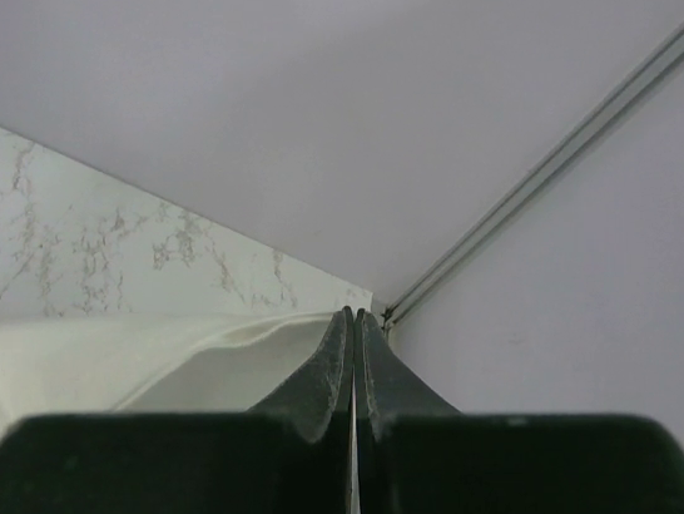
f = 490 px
1. which one closer to camera, the surface at (202, 246) or the surface at (640, 327)?
a) the surface at (202, 246) b) the surface at (640, 327)
b
2. which one closer to camera, the surface at (596, 52) or the surface at (388, 340)?
a) the surface at (596, 52) b) the surface at (388, 340)
a
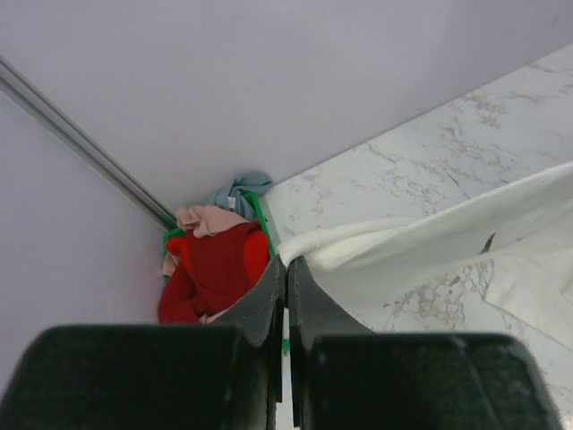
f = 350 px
3. which one closer to camera, the surface at (397, 27) or the surface at (44, 165)?
a) the surface at (397, 27) b) the surface at (44, 165)
b
